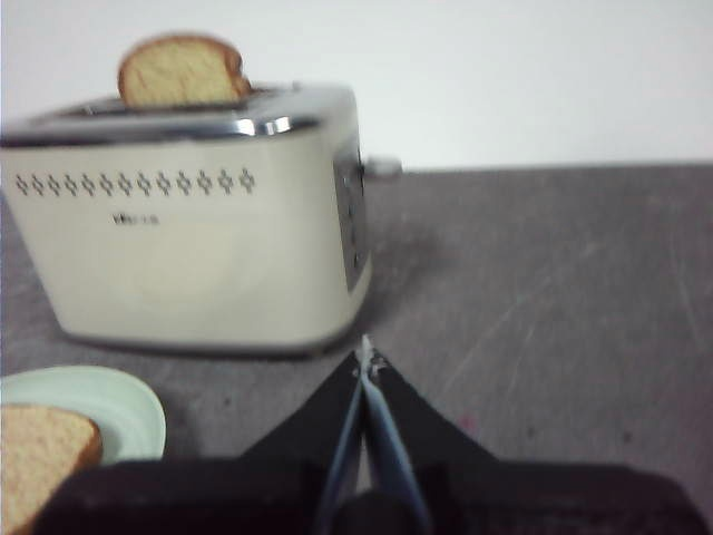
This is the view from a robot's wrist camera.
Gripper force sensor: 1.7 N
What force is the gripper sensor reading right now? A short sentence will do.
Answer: The gripper force sensor reads 1.7 N.
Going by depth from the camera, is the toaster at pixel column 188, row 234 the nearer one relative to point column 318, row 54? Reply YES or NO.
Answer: YES
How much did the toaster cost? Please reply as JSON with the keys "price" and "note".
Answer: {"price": null, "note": "The photo doesn't show what the toaster cost, so I can't tell."}
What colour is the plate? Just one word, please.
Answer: Green
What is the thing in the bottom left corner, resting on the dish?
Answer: It is a slice of bread.
